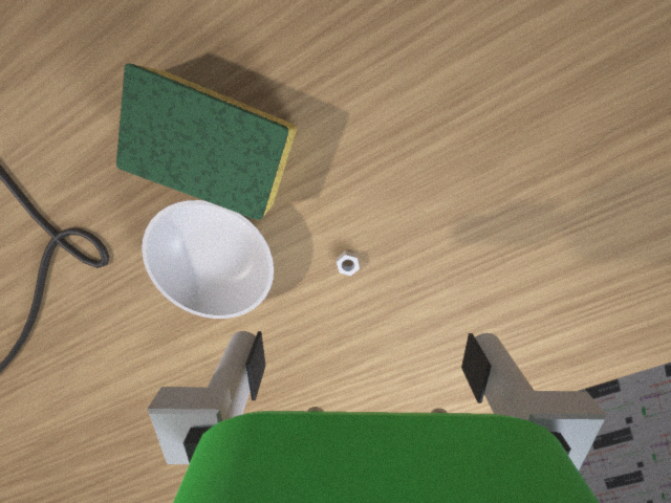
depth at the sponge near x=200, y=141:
7 inches.
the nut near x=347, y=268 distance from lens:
10 inches.
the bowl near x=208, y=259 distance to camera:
10 inches.
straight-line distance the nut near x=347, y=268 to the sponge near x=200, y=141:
5 inches.
